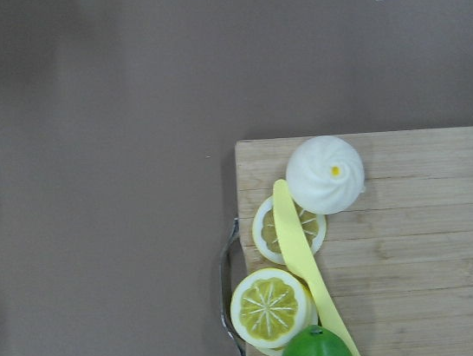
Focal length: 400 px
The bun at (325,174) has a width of 5.7 cm.
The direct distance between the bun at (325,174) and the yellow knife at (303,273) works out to 8.1 cm.
